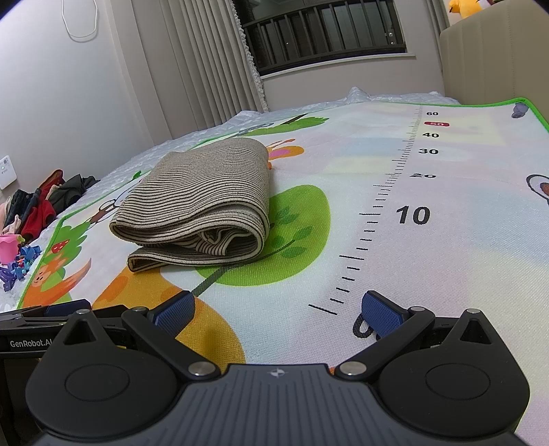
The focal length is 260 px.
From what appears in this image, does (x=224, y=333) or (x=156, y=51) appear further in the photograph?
(x=156, y=51)

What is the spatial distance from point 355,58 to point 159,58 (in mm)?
1664

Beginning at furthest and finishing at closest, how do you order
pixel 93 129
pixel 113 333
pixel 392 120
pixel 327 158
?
pixel 93 129
pixel 392 120
pixel 327 158
pixel 113 333

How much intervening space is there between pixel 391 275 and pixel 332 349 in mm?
64

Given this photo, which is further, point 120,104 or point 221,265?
point 120,104

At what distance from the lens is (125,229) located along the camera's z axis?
0.227m

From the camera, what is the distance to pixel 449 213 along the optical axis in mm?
184

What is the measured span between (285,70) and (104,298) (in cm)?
218.5

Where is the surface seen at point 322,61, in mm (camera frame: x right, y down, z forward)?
(391, -1344, 1795)

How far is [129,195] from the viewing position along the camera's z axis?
0.246 m

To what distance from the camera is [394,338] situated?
0.066 metres

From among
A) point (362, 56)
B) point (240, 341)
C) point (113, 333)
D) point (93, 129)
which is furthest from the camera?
point (362, 56)

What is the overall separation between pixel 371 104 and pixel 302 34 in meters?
1.652

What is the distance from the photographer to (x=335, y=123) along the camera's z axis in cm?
56.0

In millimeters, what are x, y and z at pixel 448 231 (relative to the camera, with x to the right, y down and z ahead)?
(136, 5, 167)

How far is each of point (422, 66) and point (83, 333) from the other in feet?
7.153

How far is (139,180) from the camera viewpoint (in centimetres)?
67.8

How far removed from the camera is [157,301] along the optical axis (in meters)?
0.196

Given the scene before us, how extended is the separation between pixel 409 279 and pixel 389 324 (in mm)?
62

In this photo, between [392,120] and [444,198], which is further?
[392,120]

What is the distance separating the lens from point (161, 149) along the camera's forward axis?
1.285 meters

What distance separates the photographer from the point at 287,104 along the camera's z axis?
204.9 cm

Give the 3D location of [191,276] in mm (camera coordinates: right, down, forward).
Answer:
(-74, 47, 216)
